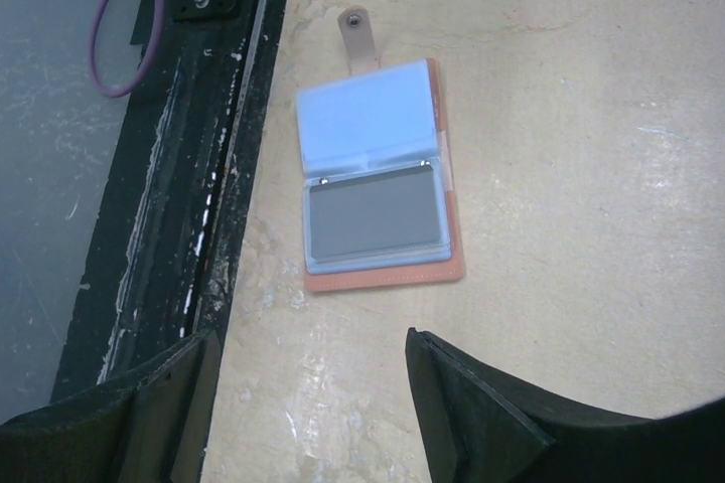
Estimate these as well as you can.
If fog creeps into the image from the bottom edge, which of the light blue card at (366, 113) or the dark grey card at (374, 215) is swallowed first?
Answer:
the dark grey card
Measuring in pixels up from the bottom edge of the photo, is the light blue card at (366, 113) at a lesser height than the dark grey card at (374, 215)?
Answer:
no
